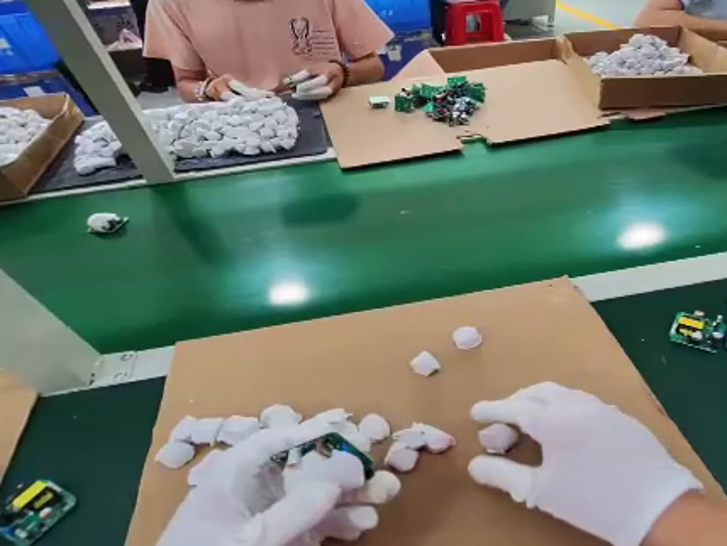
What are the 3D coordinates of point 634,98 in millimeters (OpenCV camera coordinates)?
(438, -373, 764)

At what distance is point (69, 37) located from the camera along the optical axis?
63.3 centimetres

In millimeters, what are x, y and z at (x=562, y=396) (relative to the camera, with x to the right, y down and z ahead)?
(136, 109, 357)

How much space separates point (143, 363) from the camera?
1.729ft

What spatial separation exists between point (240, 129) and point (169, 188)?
6.55 inches

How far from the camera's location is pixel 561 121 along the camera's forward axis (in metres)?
0.775

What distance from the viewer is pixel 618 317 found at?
0.464m

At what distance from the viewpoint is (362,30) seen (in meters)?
1.166

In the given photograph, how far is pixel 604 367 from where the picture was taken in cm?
42.3

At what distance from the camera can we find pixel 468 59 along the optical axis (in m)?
1.309

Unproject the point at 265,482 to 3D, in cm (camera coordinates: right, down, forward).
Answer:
(-4.7, 13.9, 29.9)

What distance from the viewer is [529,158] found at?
2.852 ft

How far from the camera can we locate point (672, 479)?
29.3 centimetres
